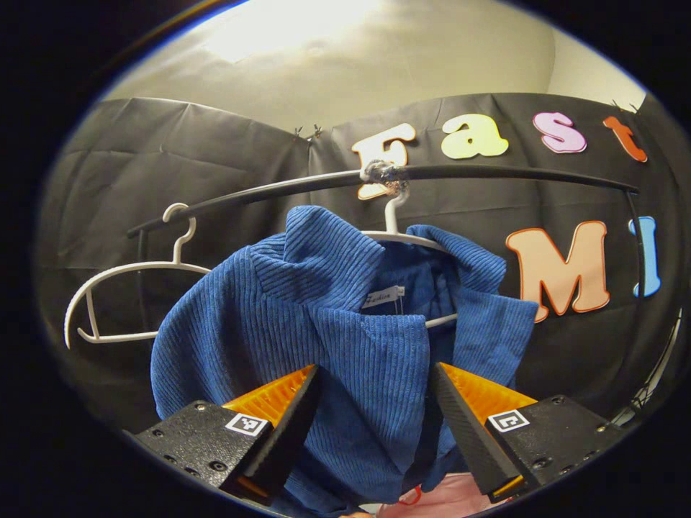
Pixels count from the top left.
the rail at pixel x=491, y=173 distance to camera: 19.4 centimetres
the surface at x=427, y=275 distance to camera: 21.8 centimetres
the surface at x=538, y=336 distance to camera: 43.5 centimetres
